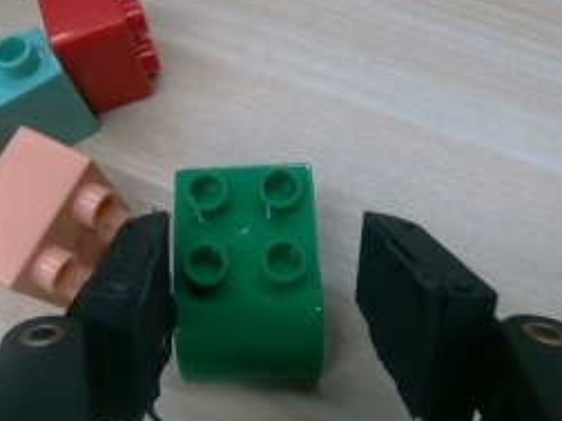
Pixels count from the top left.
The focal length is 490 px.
The green four-stud plastic brick at x=250, y=275 has a depth from the camera of nine centimetres.
Looking through the camera, the pink brick at x=30, y=223 is about nine centimetres away.
From where the picture was taken, the point at x=456, y=415 is about seven centimetres away.
The pale wooden table at x=534, y=85 and the green four-stud plastic brick at x=250, y=275 sit about eleven centimetres from each other.
